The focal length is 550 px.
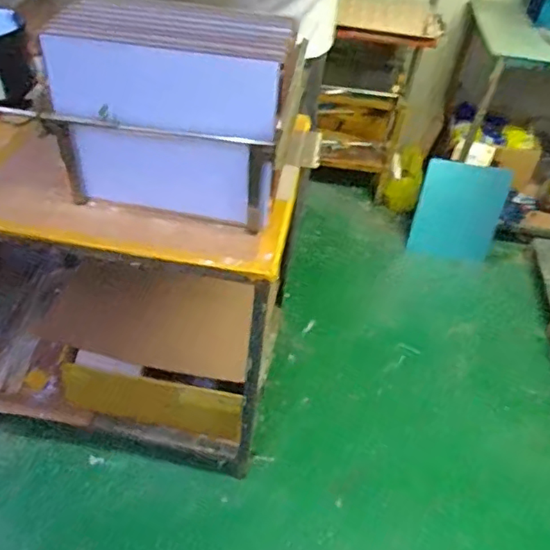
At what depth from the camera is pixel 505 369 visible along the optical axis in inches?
78.58

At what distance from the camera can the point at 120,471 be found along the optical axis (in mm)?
1555

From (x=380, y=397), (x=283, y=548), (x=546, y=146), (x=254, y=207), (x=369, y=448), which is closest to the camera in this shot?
(x=254, y=207)

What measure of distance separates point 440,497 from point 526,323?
86.7 centimetres

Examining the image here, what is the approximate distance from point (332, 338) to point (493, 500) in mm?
734

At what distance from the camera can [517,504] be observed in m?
1.554

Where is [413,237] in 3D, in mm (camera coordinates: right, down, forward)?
(593, -160, 2451)

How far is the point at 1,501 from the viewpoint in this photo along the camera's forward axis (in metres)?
1.487

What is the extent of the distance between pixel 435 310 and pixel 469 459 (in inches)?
26.91

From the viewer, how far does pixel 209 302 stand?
2.113 meters

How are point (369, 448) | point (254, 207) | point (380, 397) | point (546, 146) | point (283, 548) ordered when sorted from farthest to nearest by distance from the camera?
point (546, 146) → point (380, 397) → point (369, 448) → point (283, 548) → point (254, 207)

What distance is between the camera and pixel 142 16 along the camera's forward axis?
1.026 meters

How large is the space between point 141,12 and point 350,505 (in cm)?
135.0

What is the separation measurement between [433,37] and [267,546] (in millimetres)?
1876

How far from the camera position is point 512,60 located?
2026mm

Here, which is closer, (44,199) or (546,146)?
(44,199)

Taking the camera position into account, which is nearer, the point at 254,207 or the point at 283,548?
the point at 254,207

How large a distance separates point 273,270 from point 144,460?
2.786ft

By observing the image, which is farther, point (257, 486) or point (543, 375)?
point (543, 375)

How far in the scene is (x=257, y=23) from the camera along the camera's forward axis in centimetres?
112.6

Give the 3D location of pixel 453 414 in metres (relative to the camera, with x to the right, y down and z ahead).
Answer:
(0.576, 0.457, 1.851)

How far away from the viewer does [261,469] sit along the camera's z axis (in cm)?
160.3

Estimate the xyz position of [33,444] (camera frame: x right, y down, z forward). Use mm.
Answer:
(-709, 497, 1580)
